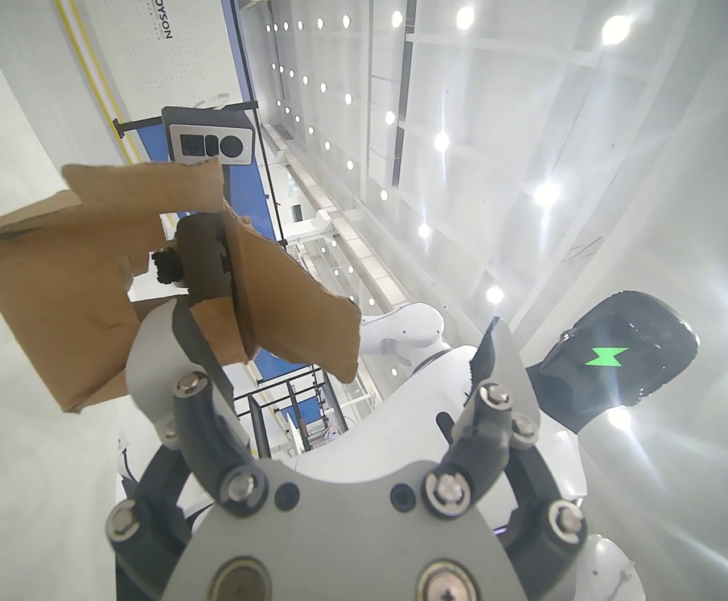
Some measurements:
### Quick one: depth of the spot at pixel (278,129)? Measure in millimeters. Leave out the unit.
7290

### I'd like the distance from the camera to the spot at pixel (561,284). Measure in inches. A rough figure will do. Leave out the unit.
147

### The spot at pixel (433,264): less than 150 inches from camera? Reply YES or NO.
NO.

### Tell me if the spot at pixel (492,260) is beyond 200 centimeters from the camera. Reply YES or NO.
YES.

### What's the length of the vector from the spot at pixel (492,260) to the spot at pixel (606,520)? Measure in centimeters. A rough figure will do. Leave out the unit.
402

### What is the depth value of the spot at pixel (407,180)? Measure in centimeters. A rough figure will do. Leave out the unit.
530

